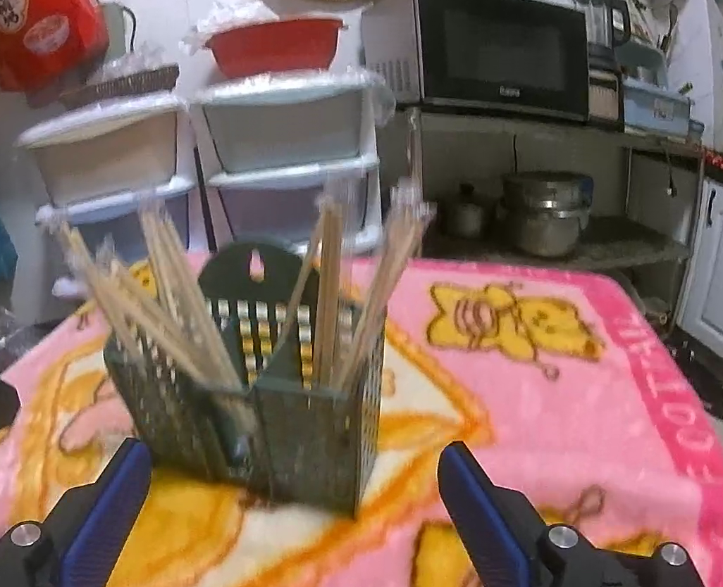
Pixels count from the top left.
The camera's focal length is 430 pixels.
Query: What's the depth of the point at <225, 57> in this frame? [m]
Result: About 0.746m.
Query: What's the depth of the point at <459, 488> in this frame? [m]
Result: About 0.102m.
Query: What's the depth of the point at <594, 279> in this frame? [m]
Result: About 0.613m.
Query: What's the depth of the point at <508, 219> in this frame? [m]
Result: About 1.102m.
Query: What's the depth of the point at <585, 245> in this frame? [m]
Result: About 1.181m.
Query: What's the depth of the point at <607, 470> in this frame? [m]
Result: About 0.264m.
